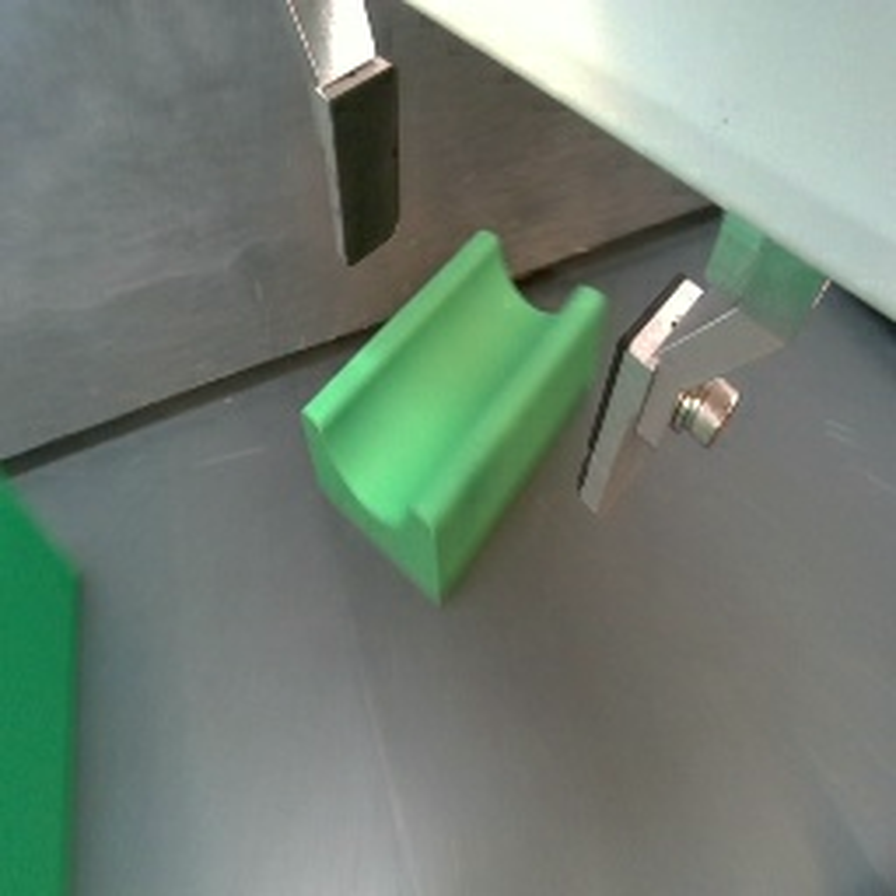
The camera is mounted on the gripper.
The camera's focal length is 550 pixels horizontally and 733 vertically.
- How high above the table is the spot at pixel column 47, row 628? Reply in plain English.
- Relative to the table, the height of the spot at pixel column 47, row 628 is 0.016 m.
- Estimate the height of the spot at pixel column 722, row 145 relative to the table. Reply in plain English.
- The spot at pixel column 722, row 145 is 0.133 m above the table.
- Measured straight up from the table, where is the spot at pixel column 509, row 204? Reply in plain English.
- The spot at pixel column 509, row 204 is 0.027 m above the table.
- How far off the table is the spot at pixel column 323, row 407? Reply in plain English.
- Relative to the table, the height of the spot at pixel column 323, row 407 is 0.035 m.
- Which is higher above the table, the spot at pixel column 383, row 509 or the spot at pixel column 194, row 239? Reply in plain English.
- The one that's higher is the spot at pixel column 194, row 239.
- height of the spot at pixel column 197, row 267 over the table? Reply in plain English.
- Measured up from the table, the spot at pixel column 197, row 267 is at 0.035 m.
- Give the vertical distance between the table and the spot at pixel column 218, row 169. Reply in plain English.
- Relative to the table, the height of the spot at pixel column 218, row 169 is 0.055 m.
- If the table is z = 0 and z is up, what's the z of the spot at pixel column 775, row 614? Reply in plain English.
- Measured up from the table, the spot at pixel column 775, row 614 is at 0.000 m.
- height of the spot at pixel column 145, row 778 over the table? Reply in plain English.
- The spot at pixel column 145, row 778 is 0.000 m above the table.
